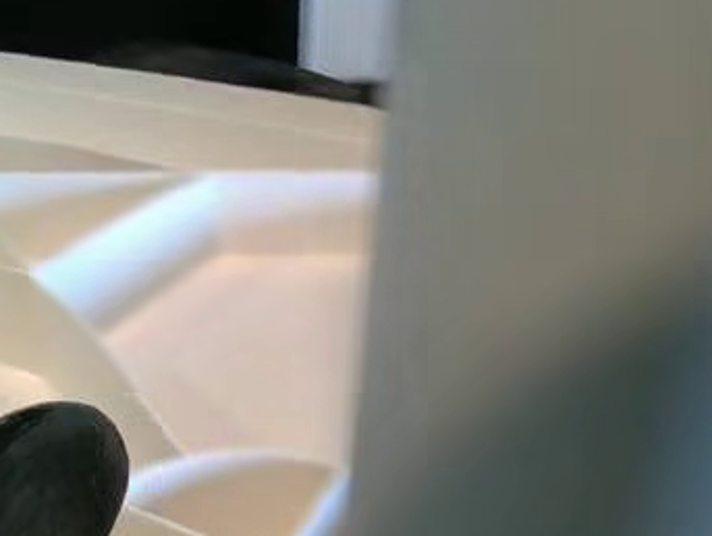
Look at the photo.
(1) How big is the depth gap between point (x=206, y=206) and point (x=609, y=306)? Answer in cm. No need to be exact. Format: JSON
Solution: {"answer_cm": 27}
(2) does point (x=308, y=7) sit closer to the lens than point (x=704, y=451) does
Format: JSON
Solution: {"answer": false}
(3) Quick check: how far is point (x=206, y=206) from point (x=598, y=356)? Answer in cm. No need to be exact. Format: JSON
Solution: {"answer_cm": 28}
